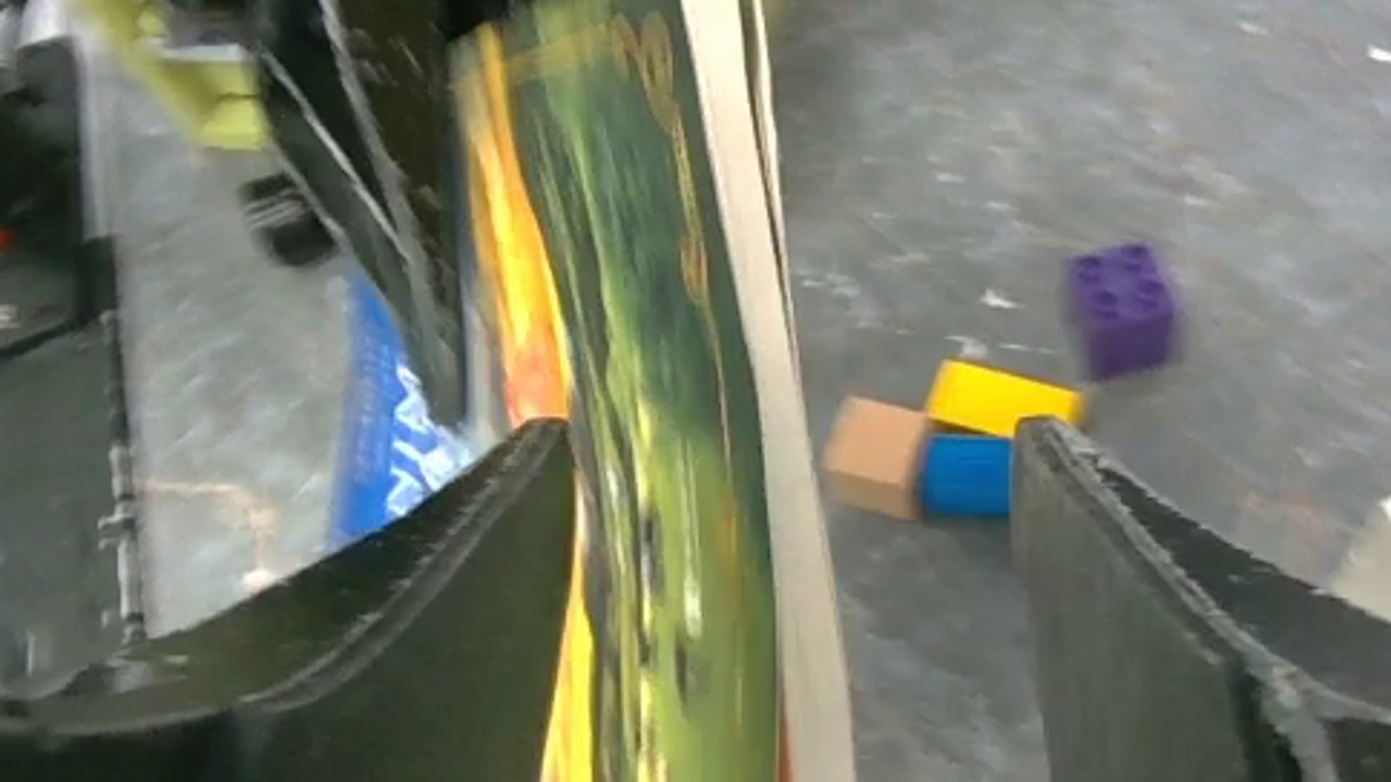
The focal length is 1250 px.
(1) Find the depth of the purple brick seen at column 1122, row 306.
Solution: about 0.437m
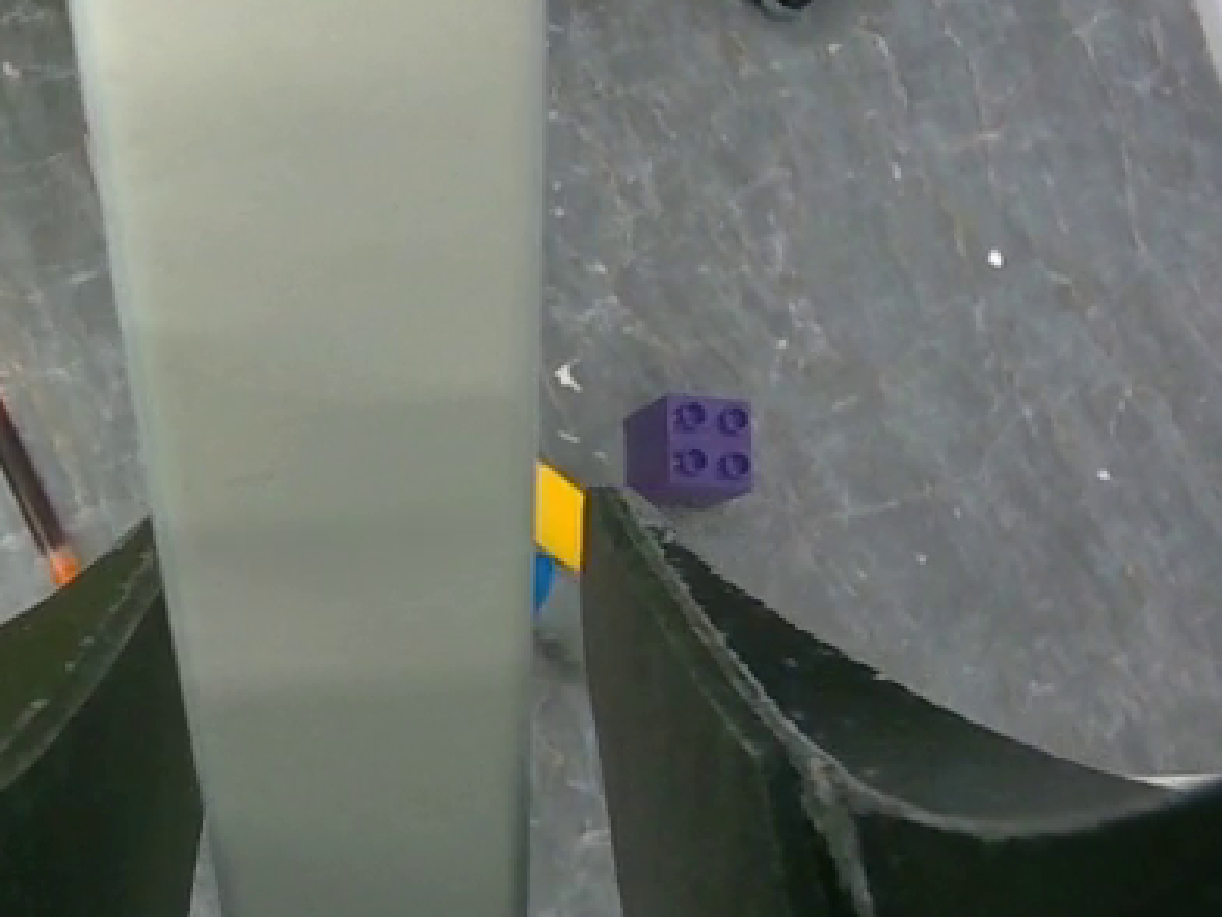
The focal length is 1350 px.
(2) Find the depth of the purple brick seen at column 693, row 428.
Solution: about 0.460m
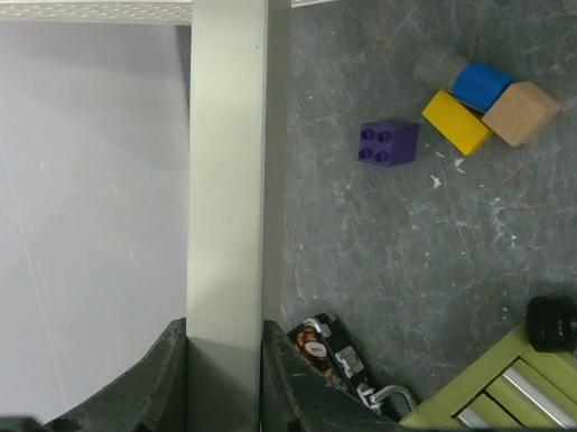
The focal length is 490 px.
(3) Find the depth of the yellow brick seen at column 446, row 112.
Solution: about 0.369m
